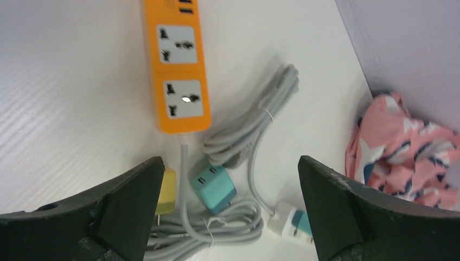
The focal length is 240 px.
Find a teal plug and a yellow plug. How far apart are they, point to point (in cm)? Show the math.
Teal plug: pixel (213, 186), depth ≈ 26.9 cm
Yellow plug: pixel (166, 199), depth ≈ 24.0 cm
Gap across the image ≈ 4.6 cm
Depth gap = 26.9 − 24.0 = 2.9 cm
Distance = √(gap across the image² + depth gap²) = √(4.6² + 2.9²) = 5.4 cm
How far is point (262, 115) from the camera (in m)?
0.295
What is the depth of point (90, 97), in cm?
21.5
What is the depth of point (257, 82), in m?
0.322
